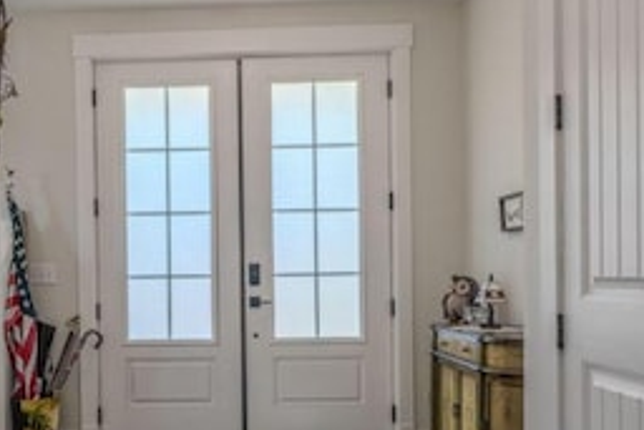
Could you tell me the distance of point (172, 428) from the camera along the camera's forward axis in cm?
386

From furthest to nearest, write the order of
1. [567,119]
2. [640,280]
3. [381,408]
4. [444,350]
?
[381,408]
[444,350]
[567,119]
[640,280]

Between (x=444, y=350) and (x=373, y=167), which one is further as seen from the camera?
(x=373, y=167)

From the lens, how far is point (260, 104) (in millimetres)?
4054

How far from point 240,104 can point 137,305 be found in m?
1.31

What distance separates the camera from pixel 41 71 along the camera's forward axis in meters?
3.88

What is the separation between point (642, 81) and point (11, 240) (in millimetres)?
3078

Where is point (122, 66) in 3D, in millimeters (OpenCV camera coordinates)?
(-1176, -855, 3968)

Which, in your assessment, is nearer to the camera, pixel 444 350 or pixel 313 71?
pixel 444 350

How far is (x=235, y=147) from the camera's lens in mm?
4023

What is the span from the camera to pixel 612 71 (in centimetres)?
197

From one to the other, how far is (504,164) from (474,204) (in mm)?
446

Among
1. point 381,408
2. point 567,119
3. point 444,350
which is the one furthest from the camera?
point 381,408

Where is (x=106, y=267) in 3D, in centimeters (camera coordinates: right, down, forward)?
(-126, 31, 387)

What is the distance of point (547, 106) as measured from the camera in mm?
2239

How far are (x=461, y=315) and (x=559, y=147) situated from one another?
5.43 feet

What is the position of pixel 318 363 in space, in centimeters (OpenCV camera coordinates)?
(-4, 87, 402)

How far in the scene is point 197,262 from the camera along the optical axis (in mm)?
3967

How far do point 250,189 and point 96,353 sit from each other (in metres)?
1.30

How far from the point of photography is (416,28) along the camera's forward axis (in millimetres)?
4230

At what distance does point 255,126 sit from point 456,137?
1.15m

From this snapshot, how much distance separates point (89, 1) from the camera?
12.5ft
